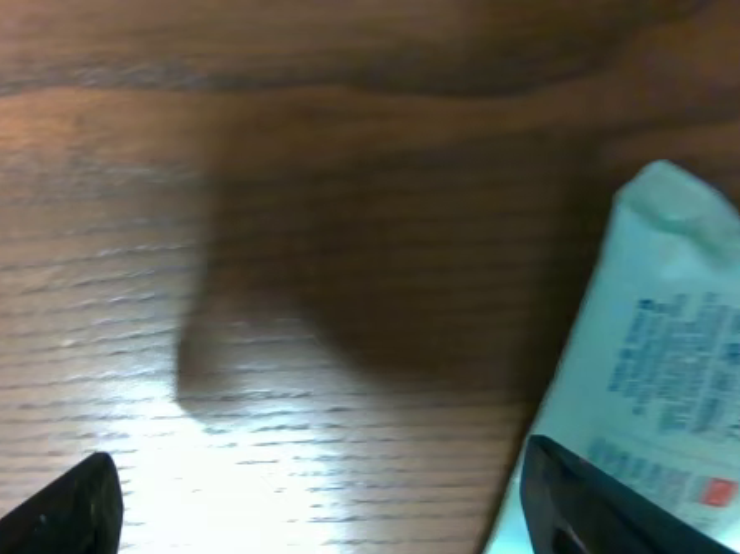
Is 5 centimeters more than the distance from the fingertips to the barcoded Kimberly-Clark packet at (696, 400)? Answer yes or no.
No.

